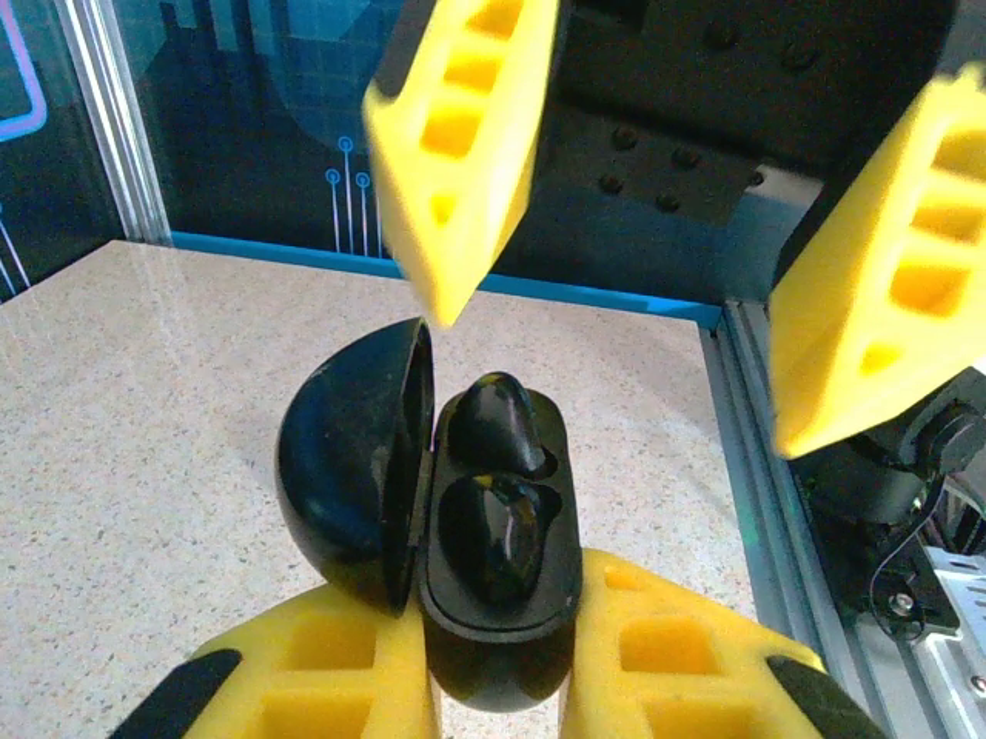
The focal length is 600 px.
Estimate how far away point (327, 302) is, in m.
0.641
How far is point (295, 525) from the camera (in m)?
0.064
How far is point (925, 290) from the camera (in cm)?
9.5
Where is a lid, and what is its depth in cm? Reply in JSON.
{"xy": [355, 442], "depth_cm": 6.7}
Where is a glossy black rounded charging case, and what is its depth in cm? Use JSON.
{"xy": [467, 516], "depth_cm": 6.9}
